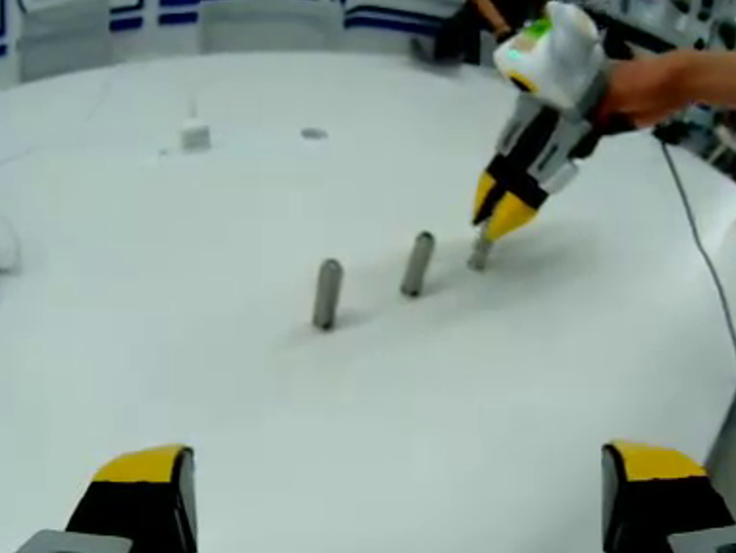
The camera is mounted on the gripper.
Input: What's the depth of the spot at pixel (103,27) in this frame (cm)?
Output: The camera is 124.3cm from the spot at pixel (103,27).
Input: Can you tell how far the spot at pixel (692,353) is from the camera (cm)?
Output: 32.6cm, roughly.
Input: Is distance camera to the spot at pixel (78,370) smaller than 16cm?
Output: no
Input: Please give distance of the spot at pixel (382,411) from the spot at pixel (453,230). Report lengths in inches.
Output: Looks like 9.1in.
